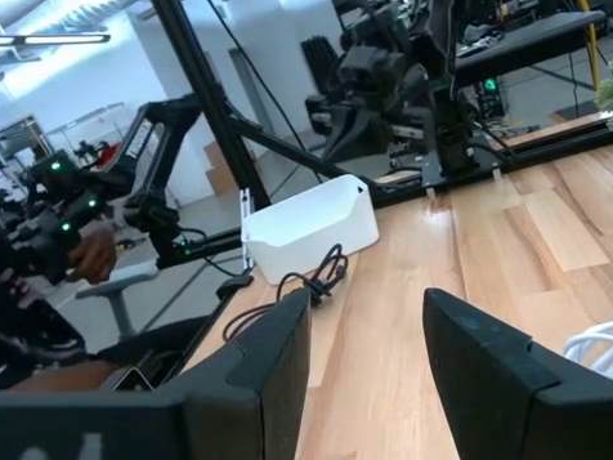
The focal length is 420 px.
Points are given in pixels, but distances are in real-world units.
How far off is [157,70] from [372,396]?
16.273 feet

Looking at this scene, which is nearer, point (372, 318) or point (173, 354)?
point (372, 318)

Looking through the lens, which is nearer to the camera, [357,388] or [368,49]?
[357,388]

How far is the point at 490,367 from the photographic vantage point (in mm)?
68

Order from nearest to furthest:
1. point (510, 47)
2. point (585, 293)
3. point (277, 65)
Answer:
point (585, 293) → point (510, 47) → point (277, 65)

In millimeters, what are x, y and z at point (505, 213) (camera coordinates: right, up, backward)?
(262, 22, -534)

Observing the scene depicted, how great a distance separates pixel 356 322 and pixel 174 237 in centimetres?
56.5

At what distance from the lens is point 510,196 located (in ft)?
1.87

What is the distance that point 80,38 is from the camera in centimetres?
445.4

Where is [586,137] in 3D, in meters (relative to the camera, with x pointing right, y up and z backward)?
(0.430, 0.142, -0.611)

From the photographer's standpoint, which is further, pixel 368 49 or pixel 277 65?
pixel 277 65

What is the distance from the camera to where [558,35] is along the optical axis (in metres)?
0.93

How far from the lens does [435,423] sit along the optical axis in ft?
0.97

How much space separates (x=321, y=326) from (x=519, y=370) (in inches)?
16.46

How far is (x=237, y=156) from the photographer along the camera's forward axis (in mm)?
757

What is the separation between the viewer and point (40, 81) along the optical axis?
4.55 m

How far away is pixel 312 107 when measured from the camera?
22.63 inches

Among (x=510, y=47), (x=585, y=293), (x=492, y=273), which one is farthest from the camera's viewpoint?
(x=510, y=47)

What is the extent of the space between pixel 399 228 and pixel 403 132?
0.17m

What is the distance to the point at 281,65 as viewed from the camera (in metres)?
5.11

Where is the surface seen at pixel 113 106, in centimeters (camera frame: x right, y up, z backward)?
(-209.3, 135.0, -468.4)

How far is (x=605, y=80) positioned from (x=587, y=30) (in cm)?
54.5

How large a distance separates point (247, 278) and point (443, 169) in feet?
1.22
